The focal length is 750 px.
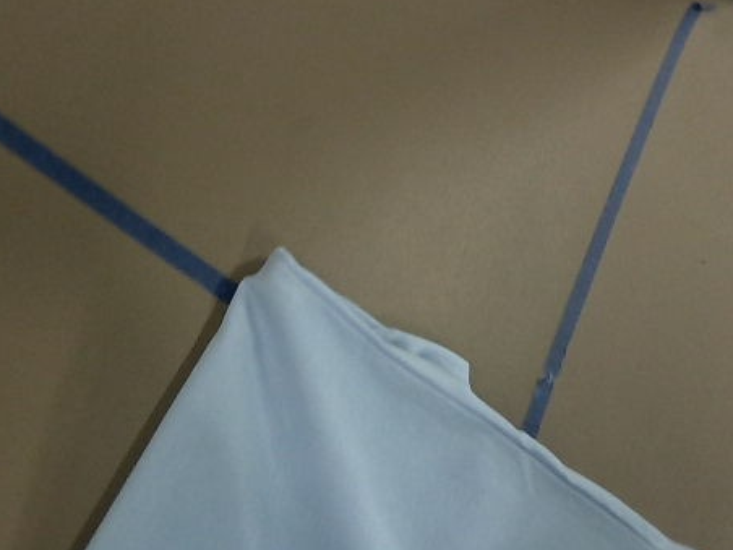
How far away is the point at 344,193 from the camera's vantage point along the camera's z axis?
0.33 m

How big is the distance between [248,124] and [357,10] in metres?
0.09

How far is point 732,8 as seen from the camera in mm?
494

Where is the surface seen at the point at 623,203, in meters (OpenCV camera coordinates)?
(0.137, -0.038, 0.414)

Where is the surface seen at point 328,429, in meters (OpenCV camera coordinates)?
(-0.015, 0.061, 0.296)

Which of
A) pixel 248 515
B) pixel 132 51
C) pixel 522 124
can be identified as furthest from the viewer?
pixel 522 124

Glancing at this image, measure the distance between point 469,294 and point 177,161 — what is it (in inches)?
5.67

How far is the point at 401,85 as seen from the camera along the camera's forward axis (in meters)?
0.36

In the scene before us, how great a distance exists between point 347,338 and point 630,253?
0.18m

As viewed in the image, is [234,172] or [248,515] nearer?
[248,515]

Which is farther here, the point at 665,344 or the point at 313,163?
the point at 665,344

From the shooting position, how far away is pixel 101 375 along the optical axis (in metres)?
0.26

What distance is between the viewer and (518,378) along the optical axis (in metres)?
0.35

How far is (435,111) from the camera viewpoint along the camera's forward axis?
1.212ft

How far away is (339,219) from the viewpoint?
0.33m

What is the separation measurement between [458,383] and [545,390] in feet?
0.16

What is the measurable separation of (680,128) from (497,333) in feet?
0.63

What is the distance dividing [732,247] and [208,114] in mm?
310

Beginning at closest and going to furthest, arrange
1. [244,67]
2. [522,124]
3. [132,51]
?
[132,51] → [244,67] → [522,124]

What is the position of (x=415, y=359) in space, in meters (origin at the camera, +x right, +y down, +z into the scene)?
(0.021, 0.036, 0.324)

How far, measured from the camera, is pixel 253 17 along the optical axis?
33.5cm

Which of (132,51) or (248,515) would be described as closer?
(248,515)

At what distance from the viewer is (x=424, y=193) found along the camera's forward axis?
353mm
